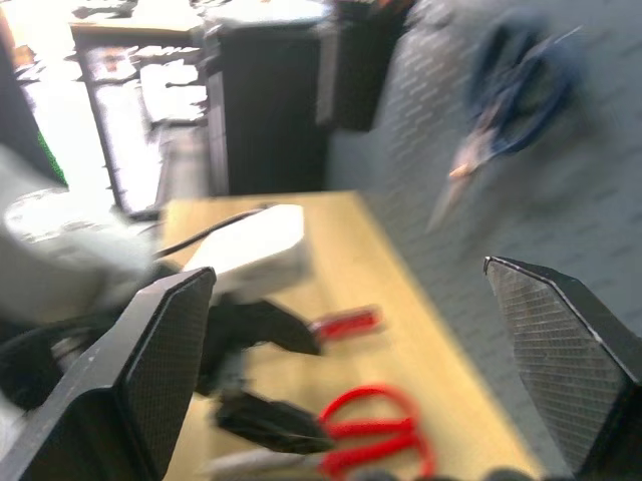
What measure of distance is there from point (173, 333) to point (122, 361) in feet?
0.048

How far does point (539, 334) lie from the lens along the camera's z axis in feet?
0.271

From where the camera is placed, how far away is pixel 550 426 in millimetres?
78

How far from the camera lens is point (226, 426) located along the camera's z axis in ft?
0.739

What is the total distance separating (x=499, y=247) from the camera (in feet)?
0.986

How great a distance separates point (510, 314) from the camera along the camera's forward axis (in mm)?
96

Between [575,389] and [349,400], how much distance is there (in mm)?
263

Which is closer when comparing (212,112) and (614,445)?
(614,445)

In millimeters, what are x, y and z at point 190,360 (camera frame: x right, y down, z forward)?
(-27, 26, 86)

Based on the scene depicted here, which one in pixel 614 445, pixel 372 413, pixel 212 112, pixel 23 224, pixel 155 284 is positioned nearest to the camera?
pixel 614 445

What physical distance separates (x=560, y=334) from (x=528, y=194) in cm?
22.0

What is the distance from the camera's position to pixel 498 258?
10.3 cm

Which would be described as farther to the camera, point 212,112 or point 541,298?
point 212,112

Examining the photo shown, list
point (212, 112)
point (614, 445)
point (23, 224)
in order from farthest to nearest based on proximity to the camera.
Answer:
point (212, 112)
point (23, 224)
point (614, 445)

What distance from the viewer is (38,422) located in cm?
5.7

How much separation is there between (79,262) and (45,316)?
0.035 m

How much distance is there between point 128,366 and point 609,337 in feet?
0.258

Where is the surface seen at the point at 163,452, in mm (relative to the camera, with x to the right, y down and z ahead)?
(-28, 39, 72)

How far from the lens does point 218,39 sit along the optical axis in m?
0.788

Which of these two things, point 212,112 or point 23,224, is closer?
point 23,224

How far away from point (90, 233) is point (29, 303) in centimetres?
4.7

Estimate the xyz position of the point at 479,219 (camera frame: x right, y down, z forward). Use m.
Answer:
(0.134, -0.016, 0.321)

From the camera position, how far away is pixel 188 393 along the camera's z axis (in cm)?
8.5
